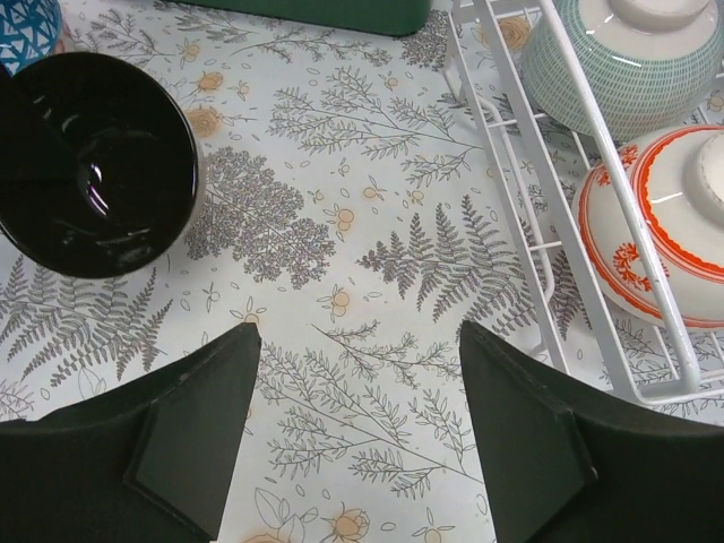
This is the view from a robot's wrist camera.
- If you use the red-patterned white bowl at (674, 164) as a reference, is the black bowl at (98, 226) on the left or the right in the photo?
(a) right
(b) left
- b
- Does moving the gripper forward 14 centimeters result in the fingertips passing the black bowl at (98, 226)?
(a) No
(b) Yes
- b
